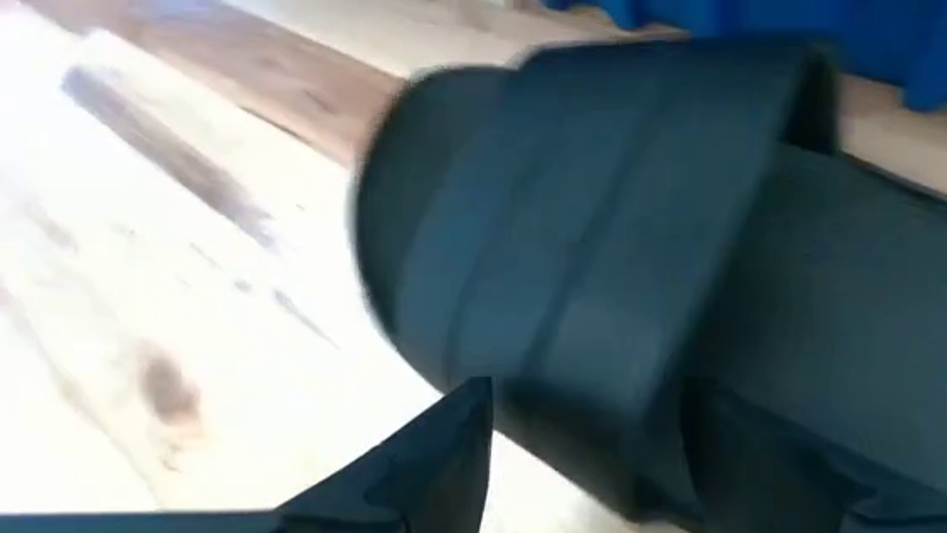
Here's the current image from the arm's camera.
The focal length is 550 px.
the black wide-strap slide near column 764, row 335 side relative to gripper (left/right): right
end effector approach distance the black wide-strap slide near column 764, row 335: 1 centimetre
